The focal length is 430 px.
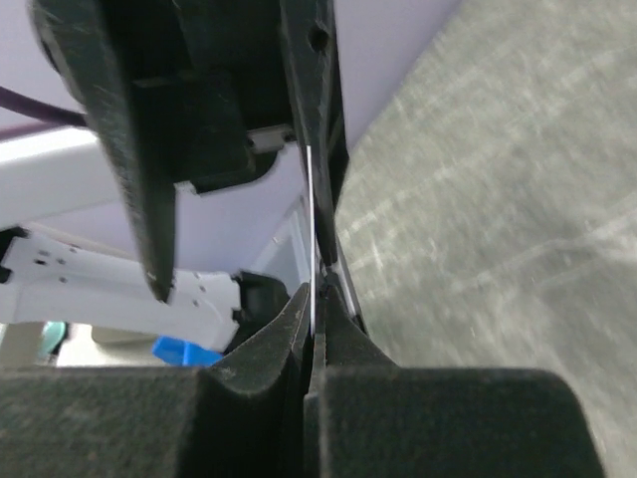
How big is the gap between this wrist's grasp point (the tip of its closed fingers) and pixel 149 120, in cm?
9.0

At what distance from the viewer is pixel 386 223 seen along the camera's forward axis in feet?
1.706

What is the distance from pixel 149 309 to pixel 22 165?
16.4 centimetres

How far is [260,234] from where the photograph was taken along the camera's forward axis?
0.790 m

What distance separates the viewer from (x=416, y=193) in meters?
0.489

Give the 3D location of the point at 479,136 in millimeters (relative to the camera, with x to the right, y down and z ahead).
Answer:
(163, -104, 431)

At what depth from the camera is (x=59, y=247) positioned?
37.2 centimetres

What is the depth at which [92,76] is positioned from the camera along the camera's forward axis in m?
0.143

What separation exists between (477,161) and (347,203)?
8.77 inches

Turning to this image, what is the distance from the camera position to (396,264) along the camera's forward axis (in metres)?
0.483

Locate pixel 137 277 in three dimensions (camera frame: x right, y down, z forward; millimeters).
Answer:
(-162, 34, 394)

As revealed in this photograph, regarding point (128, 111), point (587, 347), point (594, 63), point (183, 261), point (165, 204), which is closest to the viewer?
point (128, 111)

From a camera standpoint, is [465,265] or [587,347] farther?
[465,265]

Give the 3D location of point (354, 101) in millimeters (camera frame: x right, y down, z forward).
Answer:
(54, -201, 627)

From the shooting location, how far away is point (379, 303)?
48.8 cm

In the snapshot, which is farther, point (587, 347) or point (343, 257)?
point (343, 257)

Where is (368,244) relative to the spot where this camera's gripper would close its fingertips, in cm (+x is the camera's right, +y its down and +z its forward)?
(6.3, -1.1, 39.1)

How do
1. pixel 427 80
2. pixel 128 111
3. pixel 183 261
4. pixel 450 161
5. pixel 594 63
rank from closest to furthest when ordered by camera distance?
pixel 128 111 < pixel 594 63 < pixel 450 161 < pixel 427 80 < pixel 183 261

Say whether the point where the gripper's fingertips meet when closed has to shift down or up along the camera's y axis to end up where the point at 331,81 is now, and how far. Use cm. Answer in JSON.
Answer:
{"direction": "up", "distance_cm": 8.0}

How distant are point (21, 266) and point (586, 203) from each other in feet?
1.442

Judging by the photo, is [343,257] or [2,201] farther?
[343,257]

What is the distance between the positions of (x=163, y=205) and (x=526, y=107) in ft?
1.164

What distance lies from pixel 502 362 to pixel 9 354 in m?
0.922

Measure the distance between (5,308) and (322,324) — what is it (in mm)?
352

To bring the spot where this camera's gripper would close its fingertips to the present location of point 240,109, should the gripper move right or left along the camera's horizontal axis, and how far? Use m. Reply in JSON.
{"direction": "left", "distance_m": 0.033}

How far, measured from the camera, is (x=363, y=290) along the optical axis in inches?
20.45

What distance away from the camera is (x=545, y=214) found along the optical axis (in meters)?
0.342
